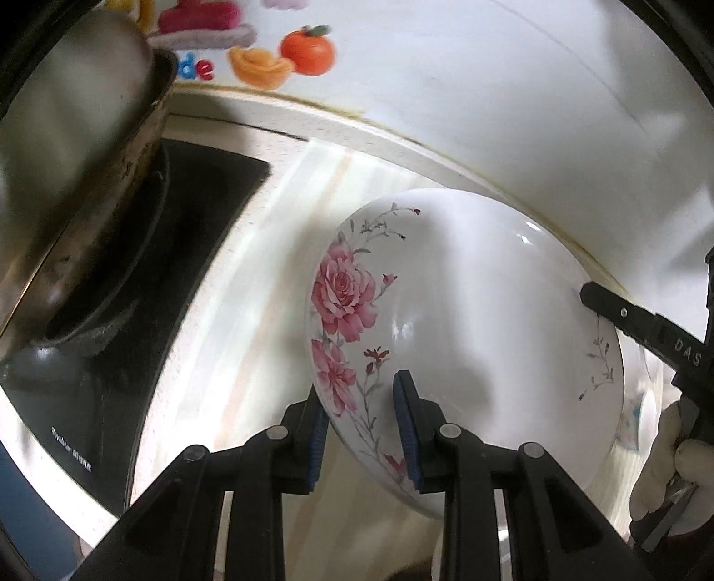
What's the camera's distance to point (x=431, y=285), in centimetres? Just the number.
15.6

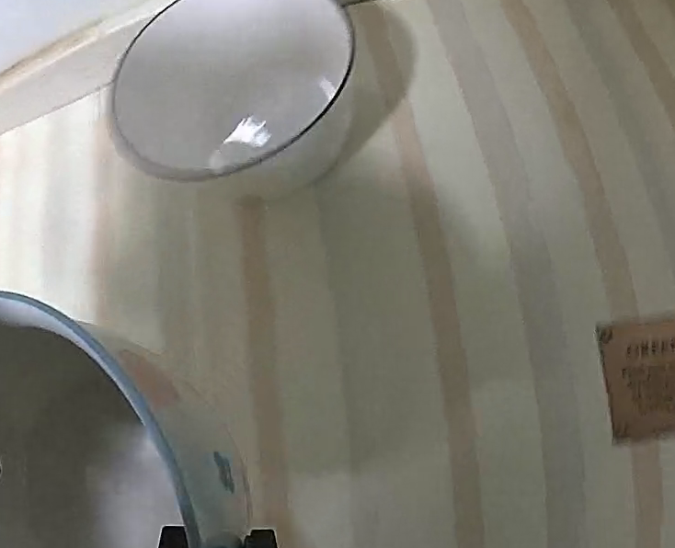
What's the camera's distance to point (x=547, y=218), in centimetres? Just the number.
24.8

